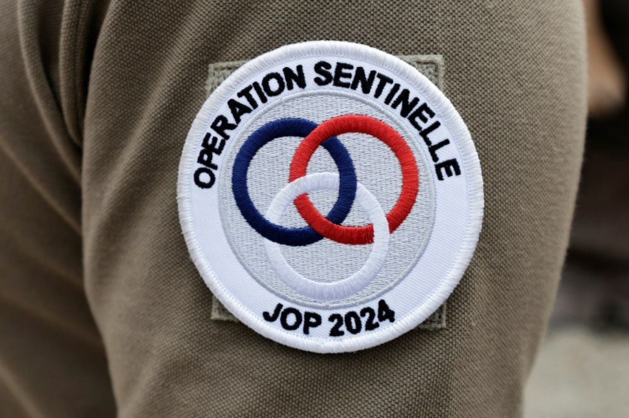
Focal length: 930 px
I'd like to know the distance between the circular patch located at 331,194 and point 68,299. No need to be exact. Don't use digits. fourteen centimetres
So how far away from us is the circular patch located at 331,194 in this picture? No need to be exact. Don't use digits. twenty-seven centimetres
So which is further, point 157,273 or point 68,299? point 68,299
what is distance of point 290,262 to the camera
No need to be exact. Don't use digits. twenty-seven centimetres
